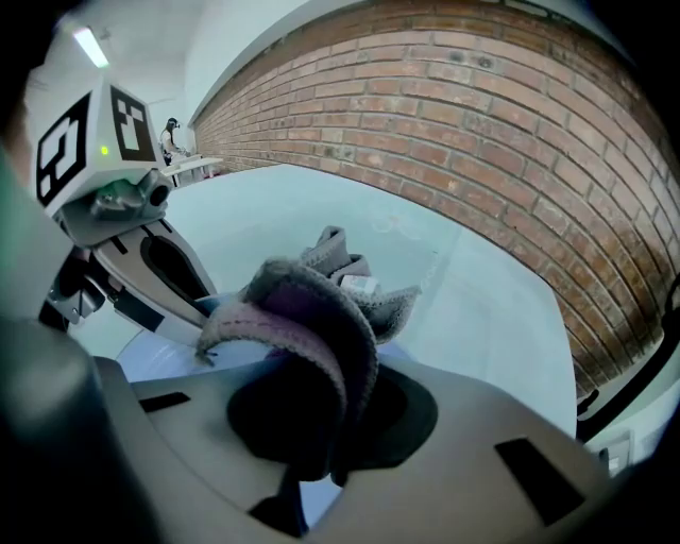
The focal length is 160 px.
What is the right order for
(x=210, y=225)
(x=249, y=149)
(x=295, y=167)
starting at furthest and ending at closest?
(x=249, y=149), (x=295, y=167), (x=210, y=225)

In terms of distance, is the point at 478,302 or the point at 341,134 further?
the point at 341,134

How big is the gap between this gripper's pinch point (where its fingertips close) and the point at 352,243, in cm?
16.6

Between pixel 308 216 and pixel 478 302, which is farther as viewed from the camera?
pixel 308 216

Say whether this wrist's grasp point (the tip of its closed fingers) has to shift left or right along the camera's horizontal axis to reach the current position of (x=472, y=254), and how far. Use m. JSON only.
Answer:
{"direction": "right", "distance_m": 0.273}

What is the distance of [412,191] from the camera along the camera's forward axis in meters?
0.430

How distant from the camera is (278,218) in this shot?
0.918ft

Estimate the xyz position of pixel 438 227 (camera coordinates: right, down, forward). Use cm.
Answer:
(22.8, -9.6, 32.9)

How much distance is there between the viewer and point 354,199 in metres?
0.387

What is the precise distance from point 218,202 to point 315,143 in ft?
1.567

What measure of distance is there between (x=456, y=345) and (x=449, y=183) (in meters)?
0.416

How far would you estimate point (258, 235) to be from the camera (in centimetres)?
23.5

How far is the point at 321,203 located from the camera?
1.138ft

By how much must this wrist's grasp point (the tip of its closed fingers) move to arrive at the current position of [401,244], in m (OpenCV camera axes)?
(0.110, -0.094, 0.149)

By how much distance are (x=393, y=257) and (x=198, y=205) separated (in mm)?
460

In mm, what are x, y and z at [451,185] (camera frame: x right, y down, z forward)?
(300, -225, 350)

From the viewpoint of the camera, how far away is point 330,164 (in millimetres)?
567

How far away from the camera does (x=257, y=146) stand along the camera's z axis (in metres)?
0.826

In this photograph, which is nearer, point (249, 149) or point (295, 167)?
point (295, 167)

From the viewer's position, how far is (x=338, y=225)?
27.9 cm

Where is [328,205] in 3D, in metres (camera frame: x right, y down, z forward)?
(-0.022, -0.141, 0.341)

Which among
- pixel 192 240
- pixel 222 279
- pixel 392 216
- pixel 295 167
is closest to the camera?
pixel 222 279

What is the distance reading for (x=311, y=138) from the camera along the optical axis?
0.562m

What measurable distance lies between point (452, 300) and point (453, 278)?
0.046 m

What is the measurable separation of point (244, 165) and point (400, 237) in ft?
4.521

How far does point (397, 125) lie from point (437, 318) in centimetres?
51.0
